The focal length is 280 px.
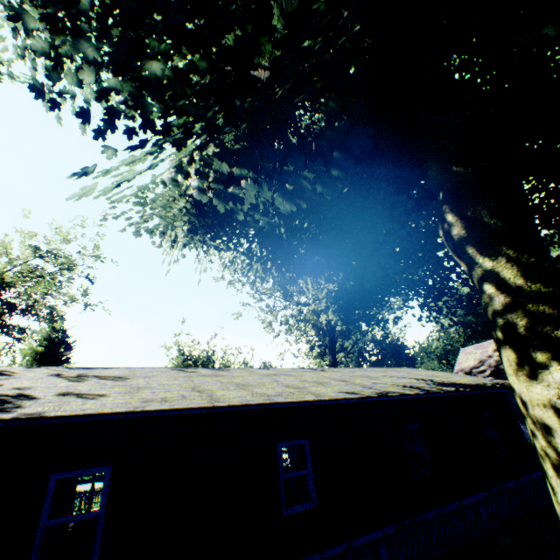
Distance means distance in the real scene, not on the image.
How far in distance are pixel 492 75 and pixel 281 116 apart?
1418cm

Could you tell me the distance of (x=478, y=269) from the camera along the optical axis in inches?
216

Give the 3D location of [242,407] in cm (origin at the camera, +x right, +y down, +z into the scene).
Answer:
(-88, 300, 659)

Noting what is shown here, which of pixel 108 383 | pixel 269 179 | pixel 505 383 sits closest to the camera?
pixel 108 383

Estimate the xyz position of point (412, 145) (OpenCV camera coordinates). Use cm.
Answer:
(324, -329, 685)

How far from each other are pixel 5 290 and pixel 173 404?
1891cm

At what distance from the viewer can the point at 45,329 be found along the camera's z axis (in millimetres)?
26938

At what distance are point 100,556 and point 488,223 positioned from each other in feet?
32.0

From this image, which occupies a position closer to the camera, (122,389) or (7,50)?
(122,389)

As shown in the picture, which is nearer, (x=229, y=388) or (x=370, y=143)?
(x=370, y=143)

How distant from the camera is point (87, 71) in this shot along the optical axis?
11.2 feet

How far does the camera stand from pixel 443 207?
6141 mm

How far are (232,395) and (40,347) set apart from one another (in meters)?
26.6

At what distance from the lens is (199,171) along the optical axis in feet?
25.0

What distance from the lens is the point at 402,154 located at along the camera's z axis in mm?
7020

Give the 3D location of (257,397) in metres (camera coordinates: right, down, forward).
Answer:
(-0.58, 3.05, 7.25)

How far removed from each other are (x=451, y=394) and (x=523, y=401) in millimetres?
6371

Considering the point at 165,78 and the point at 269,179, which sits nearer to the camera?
the point at 165,78

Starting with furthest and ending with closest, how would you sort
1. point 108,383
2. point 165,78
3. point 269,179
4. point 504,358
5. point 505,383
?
1. point 505,383
2. point 269,179
3. point 108,383
4. point 504,358
5. point 165,78

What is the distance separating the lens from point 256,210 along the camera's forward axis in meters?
7.50

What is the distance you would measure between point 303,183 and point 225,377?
7363 millimetres

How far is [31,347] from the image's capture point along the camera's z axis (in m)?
24.8

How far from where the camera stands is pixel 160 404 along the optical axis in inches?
237
